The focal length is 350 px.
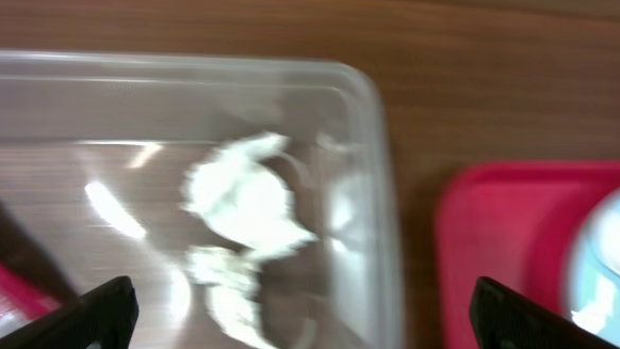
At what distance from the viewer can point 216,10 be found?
271mm

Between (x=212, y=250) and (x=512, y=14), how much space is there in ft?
1.050

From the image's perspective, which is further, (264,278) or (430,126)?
(430,126)

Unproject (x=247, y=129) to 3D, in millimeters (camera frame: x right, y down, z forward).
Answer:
(-42, -30, 230)

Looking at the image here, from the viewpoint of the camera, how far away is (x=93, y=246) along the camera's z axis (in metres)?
0.227

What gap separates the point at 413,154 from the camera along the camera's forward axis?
0.883ft

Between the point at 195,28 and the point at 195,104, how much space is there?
0.110 metres

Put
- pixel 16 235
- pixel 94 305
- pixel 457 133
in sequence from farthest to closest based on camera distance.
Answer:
pixel 457 133 → pixel 16 235 → pixel 94 305

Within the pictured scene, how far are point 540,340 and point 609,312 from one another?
0.266 metres

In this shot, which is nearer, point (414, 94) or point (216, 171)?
point (216, 171)

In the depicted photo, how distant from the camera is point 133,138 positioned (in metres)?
0.239

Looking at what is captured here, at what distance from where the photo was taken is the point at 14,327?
0.189 m

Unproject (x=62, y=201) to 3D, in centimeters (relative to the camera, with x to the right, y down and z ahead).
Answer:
(-16.7, 1.8, 22.9)

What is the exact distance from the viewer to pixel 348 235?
25.1 centimetres

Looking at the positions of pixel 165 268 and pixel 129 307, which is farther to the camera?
pixel 165 268

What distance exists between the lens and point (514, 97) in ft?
0.948

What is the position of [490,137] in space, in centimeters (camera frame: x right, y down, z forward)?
(14.6, -3.0, 28.0)

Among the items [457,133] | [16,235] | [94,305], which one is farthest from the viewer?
[457,133]

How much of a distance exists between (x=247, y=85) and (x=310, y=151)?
0.095 m

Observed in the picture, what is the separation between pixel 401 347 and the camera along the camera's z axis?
23.9cm

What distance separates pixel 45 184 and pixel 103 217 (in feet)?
0.149

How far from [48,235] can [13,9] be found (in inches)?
6.76

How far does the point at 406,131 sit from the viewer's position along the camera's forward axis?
27.2 centimetres
